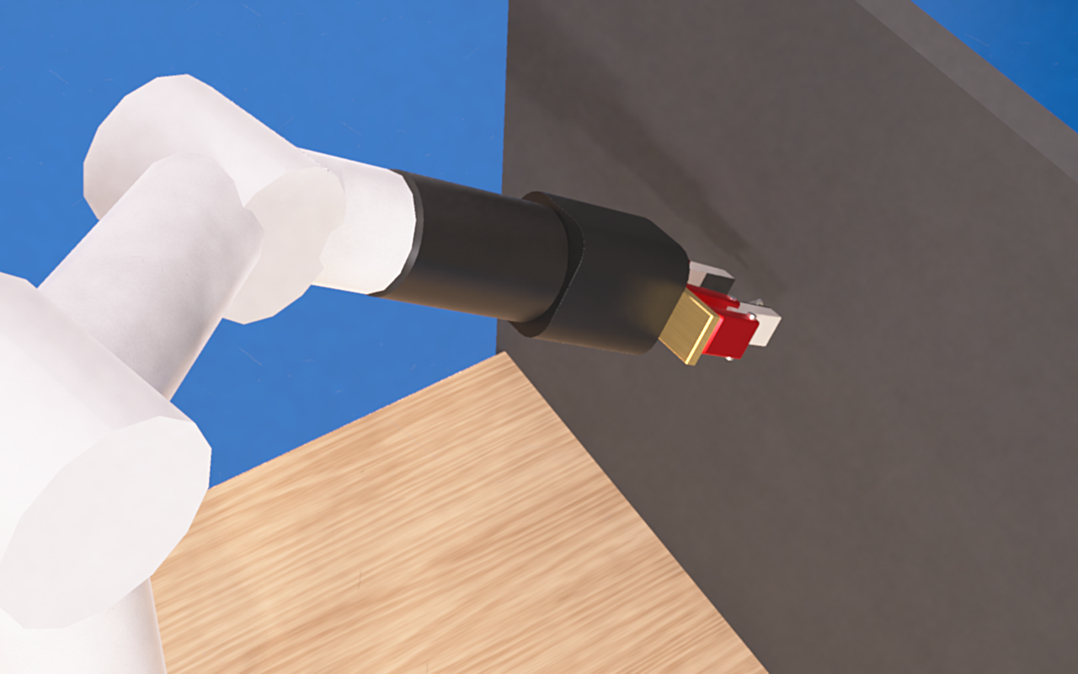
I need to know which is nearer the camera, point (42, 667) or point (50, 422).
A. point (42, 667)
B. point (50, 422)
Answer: B.
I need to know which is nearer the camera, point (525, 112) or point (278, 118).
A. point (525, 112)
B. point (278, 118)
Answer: A.
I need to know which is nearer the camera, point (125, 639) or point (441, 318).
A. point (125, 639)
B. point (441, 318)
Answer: A.
